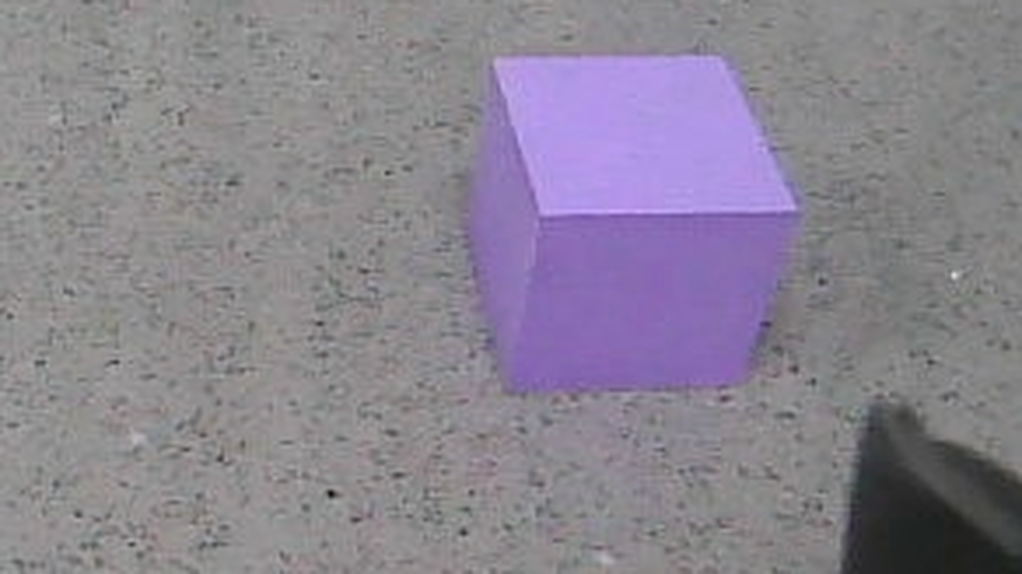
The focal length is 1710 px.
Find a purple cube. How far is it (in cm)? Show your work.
Location: (635, 218)
Edges: (633, 57), (633, 386)
Apparent size = 386 - 57 = 329 px
Real size: about 8.3 cm
Distance = focal length * real size / apparent size = 1710 * 8.3 / 329 = 43.1 cm
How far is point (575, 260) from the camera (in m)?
0.400
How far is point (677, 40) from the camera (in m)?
0.551
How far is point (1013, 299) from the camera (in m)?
0.464
